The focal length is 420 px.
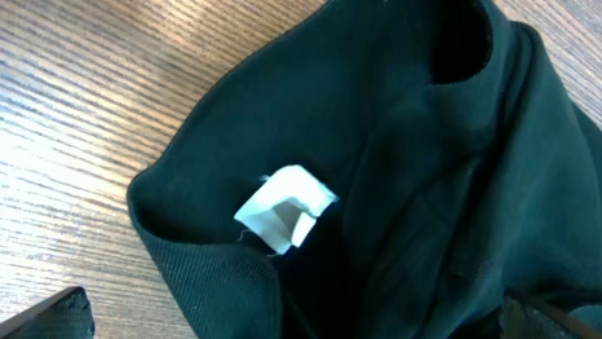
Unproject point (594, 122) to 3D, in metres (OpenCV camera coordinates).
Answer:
(0.149, -0.024, 0.212)

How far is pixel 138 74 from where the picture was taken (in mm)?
127

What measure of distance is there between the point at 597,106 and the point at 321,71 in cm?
15.7

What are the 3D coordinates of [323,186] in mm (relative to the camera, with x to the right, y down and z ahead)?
(8, 6, 157)

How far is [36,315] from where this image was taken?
77mm

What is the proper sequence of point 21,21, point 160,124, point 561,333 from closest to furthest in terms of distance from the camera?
point 561,333 < point 21,21 < point 160,124

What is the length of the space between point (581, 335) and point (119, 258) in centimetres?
13.1

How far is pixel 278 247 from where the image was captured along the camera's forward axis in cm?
15.7

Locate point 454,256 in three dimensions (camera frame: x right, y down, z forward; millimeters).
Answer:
(56, 32, 153)

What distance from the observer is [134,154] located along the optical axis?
0.134 metres

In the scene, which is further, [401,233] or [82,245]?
[401,233]

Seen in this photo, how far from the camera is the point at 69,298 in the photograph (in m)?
0.087

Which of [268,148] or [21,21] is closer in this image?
[21,21]

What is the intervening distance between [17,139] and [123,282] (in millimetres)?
59

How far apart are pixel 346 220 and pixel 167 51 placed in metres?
0.090

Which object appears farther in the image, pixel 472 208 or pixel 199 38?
pixel 472 208

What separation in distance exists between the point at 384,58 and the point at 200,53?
0.204 feet

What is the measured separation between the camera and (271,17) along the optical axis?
13.7 cm

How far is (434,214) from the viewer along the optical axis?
15.6 centimetres

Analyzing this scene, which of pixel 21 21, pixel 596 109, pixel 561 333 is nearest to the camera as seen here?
pixel 561 333

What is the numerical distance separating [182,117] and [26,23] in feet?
0.162

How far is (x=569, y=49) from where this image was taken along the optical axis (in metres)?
0.190

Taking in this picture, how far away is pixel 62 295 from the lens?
86 millimetres
